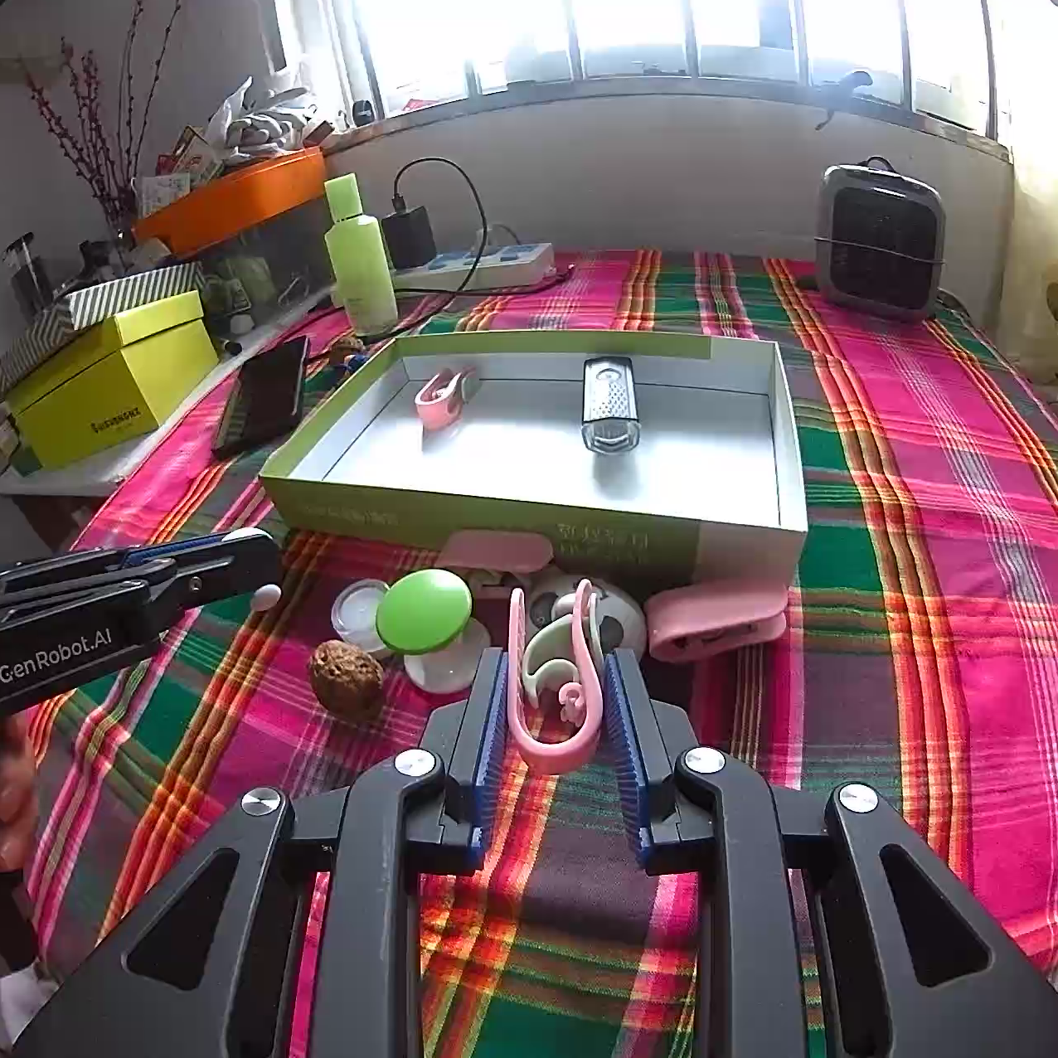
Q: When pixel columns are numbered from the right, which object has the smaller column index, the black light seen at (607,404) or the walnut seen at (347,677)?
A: the black light
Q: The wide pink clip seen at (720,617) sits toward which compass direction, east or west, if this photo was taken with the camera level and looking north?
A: east
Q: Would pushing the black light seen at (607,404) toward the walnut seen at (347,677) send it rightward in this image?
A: no
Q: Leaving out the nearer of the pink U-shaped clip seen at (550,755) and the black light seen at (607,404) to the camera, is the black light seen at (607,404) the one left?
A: yes
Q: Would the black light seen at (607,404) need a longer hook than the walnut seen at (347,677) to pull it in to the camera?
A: yes
